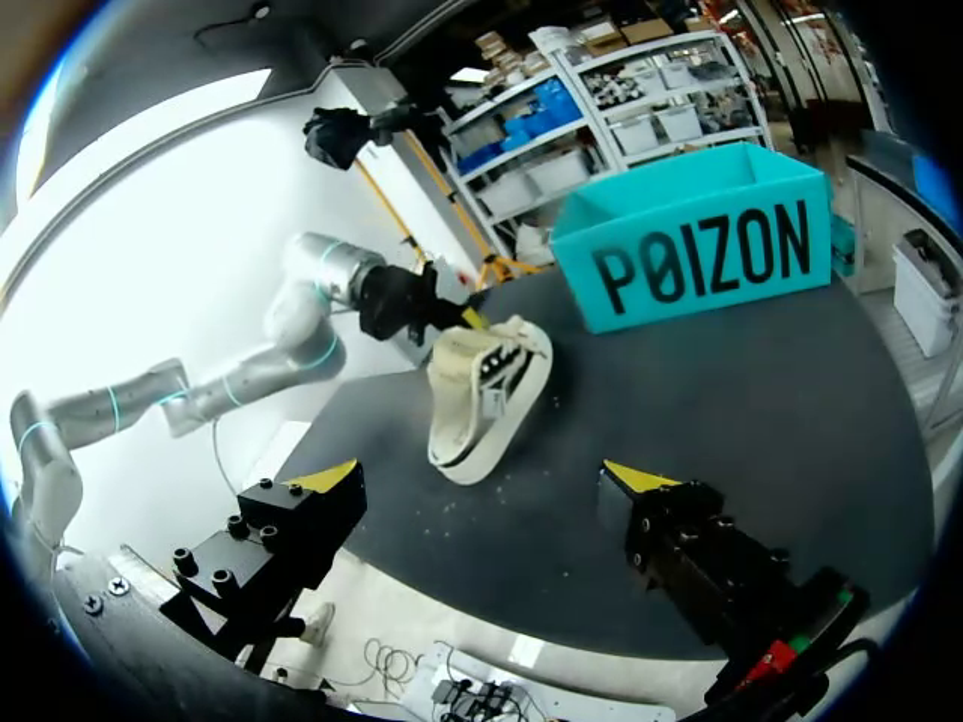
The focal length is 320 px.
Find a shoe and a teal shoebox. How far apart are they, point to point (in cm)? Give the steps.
Shoe: pixel (486, 375), depth ~ 37.3 cm
Teal shoebox: pixel (719, 226), depth ~ 26.7 cm
Gap across the image ~ 31.8 cm
Depth gap = 37.3 - 26.7 = 10.6 cm
Straight-line distance = sqrt(gap across the image**2 + depth gap**2) = sqrt(31.8**2 + 10.6**2) = 33.5 cm
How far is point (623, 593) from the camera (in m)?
0.180
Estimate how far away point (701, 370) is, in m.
0.292
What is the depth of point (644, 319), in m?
0.397
